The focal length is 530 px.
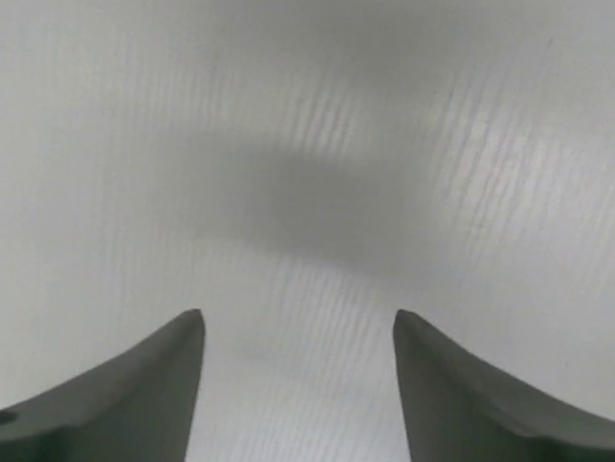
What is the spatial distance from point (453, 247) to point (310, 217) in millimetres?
60

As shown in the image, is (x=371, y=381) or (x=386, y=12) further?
(x=371, y=381)

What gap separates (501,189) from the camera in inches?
8.35

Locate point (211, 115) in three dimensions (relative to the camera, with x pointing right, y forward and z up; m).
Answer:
(-0.039, 0.217, 0.047)

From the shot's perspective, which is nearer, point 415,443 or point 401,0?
point 415,443

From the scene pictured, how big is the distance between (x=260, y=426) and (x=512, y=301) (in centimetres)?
12.5

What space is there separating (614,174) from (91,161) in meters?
0.21

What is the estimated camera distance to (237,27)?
211 millimetres

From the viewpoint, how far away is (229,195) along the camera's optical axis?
0.727 feet

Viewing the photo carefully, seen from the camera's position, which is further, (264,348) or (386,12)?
(264,348)

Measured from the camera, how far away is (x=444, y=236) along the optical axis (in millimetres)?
217

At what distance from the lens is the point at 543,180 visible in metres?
0.21

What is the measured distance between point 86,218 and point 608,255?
0.22m

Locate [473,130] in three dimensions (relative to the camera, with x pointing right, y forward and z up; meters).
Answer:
(0.065, 0.209, 0.039)

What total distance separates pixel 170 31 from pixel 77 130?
2.23 inches

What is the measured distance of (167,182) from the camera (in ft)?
0.73

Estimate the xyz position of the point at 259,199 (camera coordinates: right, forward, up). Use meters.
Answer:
(-0.020, 0.221, 0.013)

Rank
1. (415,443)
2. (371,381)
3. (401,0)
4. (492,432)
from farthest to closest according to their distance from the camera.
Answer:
(371,381), (401,0), (415,443), (492,432)

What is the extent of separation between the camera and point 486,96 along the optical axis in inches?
8.15

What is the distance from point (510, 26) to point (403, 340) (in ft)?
0.44

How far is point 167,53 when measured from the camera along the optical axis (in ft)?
0.70

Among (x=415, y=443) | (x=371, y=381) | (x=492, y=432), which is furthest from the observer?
(x=371, y=381)

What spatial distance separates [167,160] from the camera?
0.727 feet
